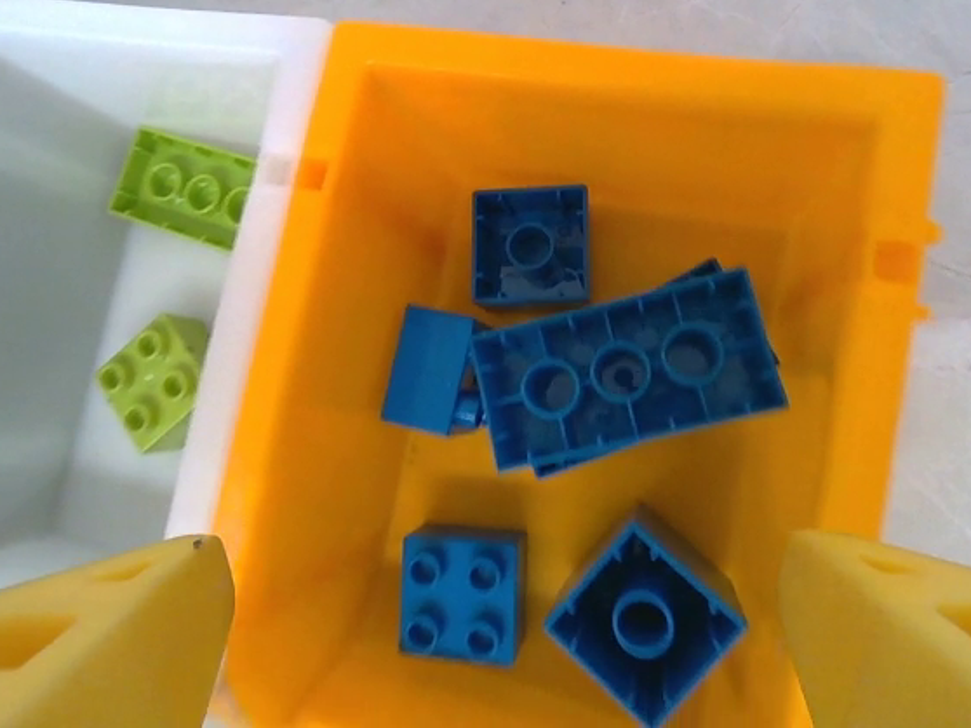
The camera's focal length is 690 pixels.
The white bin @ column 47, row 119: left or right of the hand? left
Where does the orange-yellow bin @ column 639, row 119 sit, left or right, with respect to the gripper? right
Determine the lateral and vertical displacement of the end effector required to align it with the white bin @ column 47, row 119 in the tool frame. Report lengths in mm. left: 135 mm; up: 35 mm
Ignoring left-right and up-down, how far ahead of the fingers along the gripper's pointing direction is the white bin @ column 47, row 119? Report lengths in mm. roughly 140 mm
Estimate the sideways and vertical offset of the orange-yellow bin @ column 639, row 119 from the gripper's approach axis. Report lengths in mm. right: 29 mm; up: 45 mm
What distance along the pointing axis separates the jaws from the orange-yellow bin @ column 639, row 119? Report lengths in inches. roughly 3.1 in
